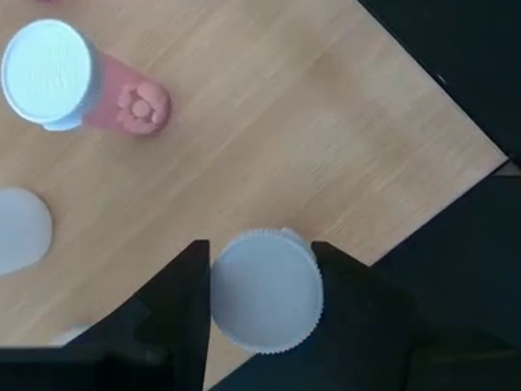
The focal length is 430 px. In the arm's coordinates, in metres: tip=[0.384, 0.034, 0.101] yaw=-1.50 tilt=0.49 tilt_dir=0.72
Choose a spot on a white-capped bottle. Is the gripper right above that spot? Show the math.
White-capped bottle: at (267, 289)
Where the gripper would land: (262, 259)
Offset right in the image: about 0.005 m
Offset up in the image: about -0.004 m
Image right, in the arm's axes = (cos(yaw), sin(yaw)) = (cos(-1.50), sin(-1.50)) = (0.071, -0.997)
Image up, in the arm's axes = (-sin(yaw), cos(yaw)) = (0.997, 0.071)
Move = offset right * image right + offset up * image up = 0.005 * (0.071, -0.997) + (-0.004) * (0.997, 0.071) = (-0.004, -0.005) m
New position = tip + move = (0.384, 0.034) + (-0.004, -0.005) = (0.380, 0.029) m
Length of the move = sqrt((-0.004)^2 + (-0.005)^2) = 0.006 m
Lined up (within 0.02 m)? 0.006 < 0.02, so yes
